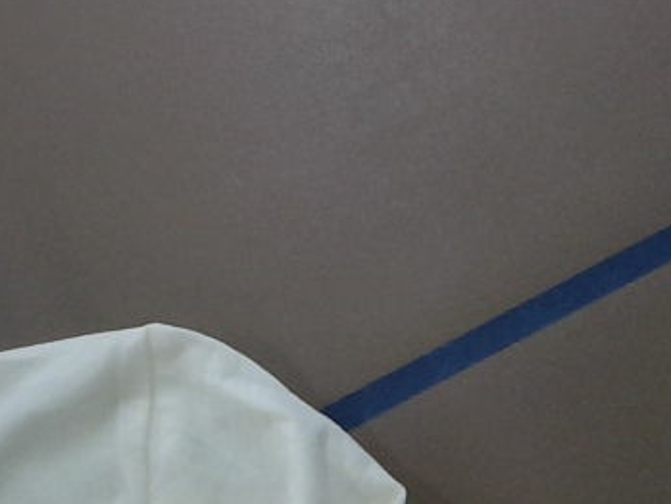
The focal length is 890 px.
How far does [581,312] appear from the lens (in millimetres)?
286

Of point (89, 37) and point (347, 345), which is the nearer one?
point (347, 345)

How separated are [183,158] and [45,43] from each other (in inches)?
3.11

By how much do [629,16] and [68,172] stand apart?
8.29 inches

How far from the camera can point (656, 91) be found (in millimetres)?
305

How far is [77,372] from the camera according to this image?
29.4 centimetres

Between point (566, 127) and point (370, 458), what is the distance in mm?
128

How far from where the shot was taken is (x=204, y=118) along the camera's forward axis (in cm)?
32.3

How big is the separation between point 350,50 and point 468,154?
0.060 m

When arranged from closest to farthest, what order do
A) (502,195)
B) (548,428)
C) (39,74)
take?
(548,428), (502,195), (39,74)

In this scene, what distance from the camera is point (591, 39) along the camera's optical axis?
0.314 meters

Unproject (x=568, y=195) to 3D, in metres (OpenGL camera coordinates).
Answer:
(0.077, 0.019, -0.298)

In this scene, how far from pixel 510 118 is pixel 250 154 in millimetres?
92

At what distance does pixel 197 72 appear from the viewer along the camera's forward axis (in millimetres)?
329

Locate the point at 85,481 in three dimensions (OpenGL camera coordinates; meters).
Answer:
(-0.078, -0.072, -0.283)

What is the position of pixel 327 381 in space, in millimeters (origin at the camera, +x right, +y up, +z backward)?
(-3, -41, -290)

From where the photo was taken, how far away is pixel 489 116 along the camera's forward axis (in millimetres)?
310

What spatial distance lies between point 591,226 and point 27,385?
19.3 centimetres

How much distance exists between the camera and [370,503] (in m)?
0.275

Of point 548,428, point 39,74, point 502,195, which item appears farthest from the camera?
point 39,74

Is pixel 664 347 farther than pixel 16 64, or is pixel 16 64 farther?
pixel 16 64

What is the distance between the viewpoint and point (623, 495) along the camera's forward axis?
0.884 feet
